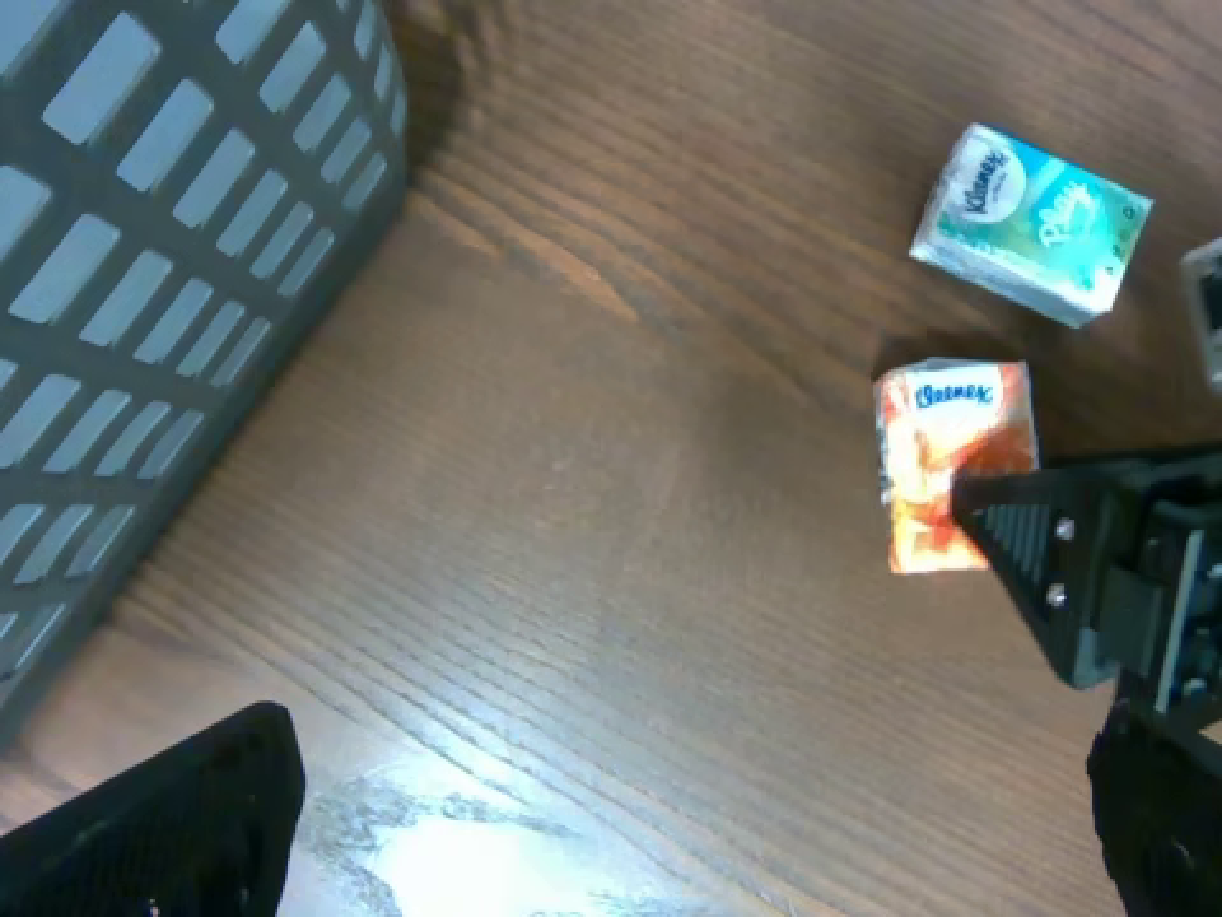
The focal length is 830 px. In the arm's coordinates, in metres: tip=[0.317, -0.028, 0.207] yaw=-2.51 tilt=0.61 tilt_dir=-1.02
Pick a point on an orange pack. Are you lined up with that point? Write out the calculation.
Orange pack: pixel (950, 403)
Where the gripper would land, going straight down: (652, 640)
Offset right in the picture ≈ 0.106 m
Offset up in the picture ≈ 0.085 m
Picture right, in the arm's axes = (cos(yaw), sin(yaw)) = (cos(-2.51), sin(-2.51)) = (-0.807, -0.590)
Picture up, in the arm's axes = (-sin(yaw), cos(yaw)) = (0.590, -0.807)
Move = offset right × picture right + offset up × picture up = 0.106 × (-0.807, -0.590) + 0.085 × (0.590, -0.807) = (-0.035, -0.131) m
Target = tip + move = (0.317, -0.028) + (-0.035, -0.131) = (0.282, -0.159) m
Distance to move = √((-0.035)² + (-0.131)²) = 0.136 m
Lined up (within 0.02 m)? 0.136 ≥ 0.02, so no
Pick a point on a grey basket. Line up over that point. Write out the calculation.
Grey basket: pixel (136, 154)
Where the gripper would land, going straight down: (652, 640)
Offset right in the picture ≈ -0.115 m
Offset up in the picture ≈ 0.110 m
Picture right, in the arm's axes = (cos(yaw), sin(yaw)) = (cos(-2.51), sin(-2.51)) = (-0.807, -0.590)
Picture up, in the arm's axes = (-sin(yaw), cos(yaw)) = (0.590, -0.807)
Move = offset right × picture right + offset up × picture up = -0.115 × (-0.807, -0.590) + 0.110 × (0.590, -0.807) = (0.158, -0.021) m
Target = tip + move = (0.317, -0.028) + (0.158, -0.021) = (0.475, -0.049) m
Distance to move = √(0.158² + (-0.021)²) = 0.159 m
Lined up already (within 0.02 m)? 0.159 ≥ 0.02, so no
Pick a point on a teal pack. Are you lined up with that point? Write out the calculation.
Teal pack: pixel (1029, 227)
Where the gripper would land, going straight down: (652, 640)
Offset right in the picture ≈ 0.137 m
Offset up in the picture ≈ 0.152 m
Picture right, in the arm's axes = (cos(yaw), sin(yaw)) = (cos(-2.51), sin(-2.51)) = (-0.807, -0.590)
Picture up, in the arm's axes = (-sin(yaw), cos(yaw)) = (0.590, -0.807)
Move = offset right × picture right + offset up × picture up = 0.137 × (-0.807, -0.590) + 0.152 × (0.590, -0.807) = (-0.021, -0.203) m
Target = tip + move = (0.317, -0.028) + (-0.021, -0.203) = (0.296, -0.231) m
Distance to move = √((-0.021)² + (-0.203)²) = 0.204 m
Lined up (within 0.02 m)? 0.204 ≥ 0.02, so no
